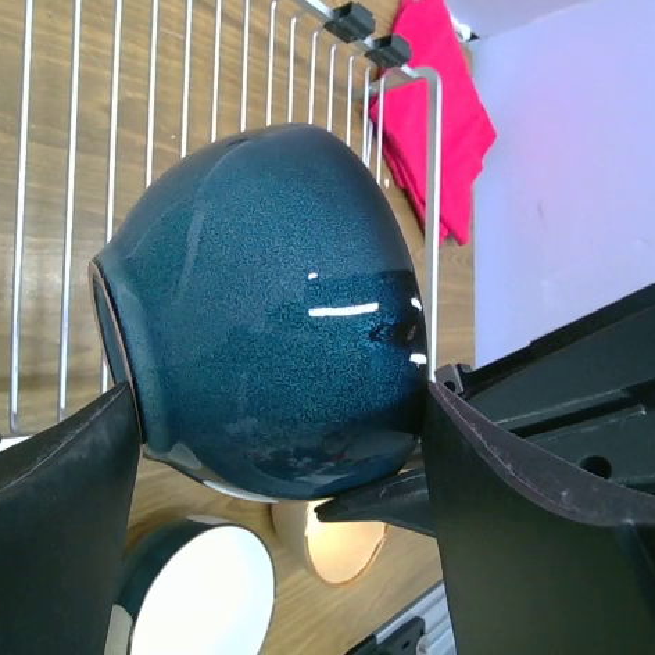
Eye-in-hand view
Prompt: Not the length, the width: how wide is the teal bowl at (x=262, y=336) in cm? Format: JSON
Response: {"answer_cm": 8.3}

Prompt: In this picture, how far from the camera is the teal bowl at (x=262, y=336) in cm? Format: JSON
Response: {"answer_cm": 12.7}

